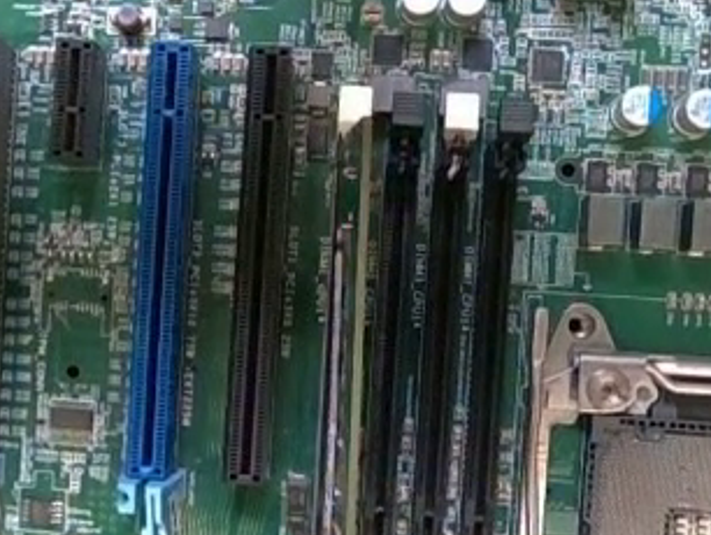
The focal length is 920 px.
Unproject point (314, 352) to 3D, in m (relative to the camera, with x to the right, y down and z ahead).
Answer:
(-0.009, 0.018, 0.194)

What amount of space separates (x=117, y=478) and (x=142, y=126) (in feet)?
0.250

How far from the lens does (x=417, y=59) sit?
198 mm

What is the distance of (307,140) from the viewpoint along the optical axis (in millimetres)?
196

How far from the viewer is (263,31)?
0.198 metres

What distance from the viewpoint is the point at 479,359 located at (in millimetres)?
192

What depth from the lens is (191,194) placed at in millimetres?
194

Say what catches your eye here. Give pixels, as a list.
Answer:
- ram (356, 338)

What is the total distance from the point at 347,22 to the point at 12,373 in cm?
10.5

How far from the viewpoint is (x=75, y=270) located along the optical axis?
195 mm

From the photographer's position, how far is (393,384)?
0.191 metres

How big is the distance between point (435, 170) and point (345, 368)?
0.045m

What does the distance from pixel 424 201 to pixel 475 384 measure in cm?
4.0

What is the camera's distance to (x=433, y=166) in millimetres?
193

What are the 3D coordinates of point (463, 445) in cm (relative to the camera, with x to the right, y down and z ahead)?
(2.2, 3.7, 19.1)
